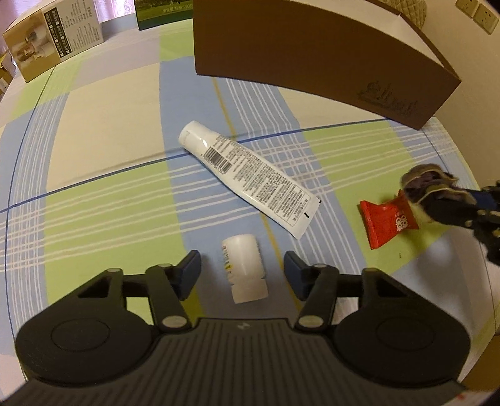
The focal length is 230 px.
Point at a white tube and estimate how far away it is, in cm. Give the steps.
Position in the image: (245, 172)
Opposite edges: (184, 127), (310, 220)
Size in the image = sqrt((310 - 184)^2 + (220 - 127)^2) = 157 px
True size: about 13.9 cm
Distance = focal length * true size / size in the image = 230 * 13.9 / 157 = 20.4 cm
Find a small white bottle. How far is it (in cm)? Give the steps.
Position in the image: (243, 267)
Opposite edges: (235, 235), (253, 300)
Size in the image = sqrt((253 - 235)^2 + (300 - 235)^2) = 67 px
True size: about 4.7 cm
Distance = focal length * true size / size in the image = 230 * 4.7 / 67 = 16.1 cm
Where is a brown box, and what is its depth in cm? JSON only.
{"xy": [355, 52], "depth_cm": 19.8}
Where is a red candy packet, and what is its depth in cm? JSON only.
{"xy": [387, 219], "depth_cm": 18.6}
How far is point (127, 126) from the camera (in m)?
0.226
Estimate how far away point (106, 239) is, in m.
0.176
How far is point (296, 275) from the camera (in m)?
0.118
